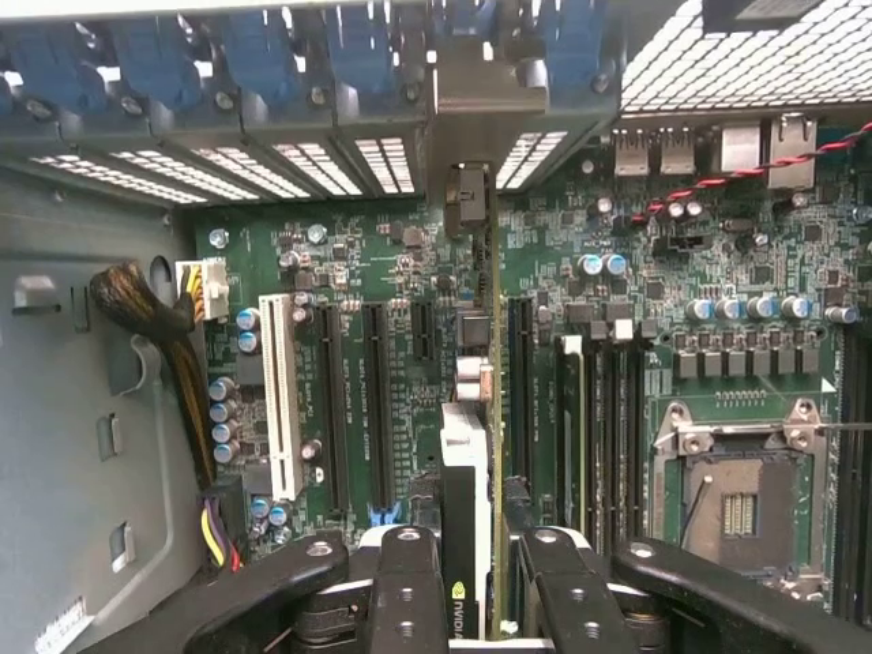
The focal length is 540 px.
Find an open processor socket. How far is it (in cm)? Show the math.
Position in the image: (735, 497)
Edge pixels: (654, 499), (823, 499)
Size in pixels = 823 - 654 = 169 px
Physical size: about 7.5 cm
Distance from the camera = focal length * physical size / size in pixels = 540 * 7.5 / 169 = 24.0 cm
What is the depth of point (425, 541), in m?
0.108
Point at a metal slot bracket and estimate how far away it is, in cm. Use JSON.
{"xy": [488, 90], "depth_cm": 11.0}
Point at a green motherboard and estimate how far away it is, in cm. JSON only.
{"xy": [369, 273], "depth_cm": 22.8}
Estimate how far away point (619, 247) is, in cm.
22.6
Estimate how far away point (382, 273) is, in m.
0.228
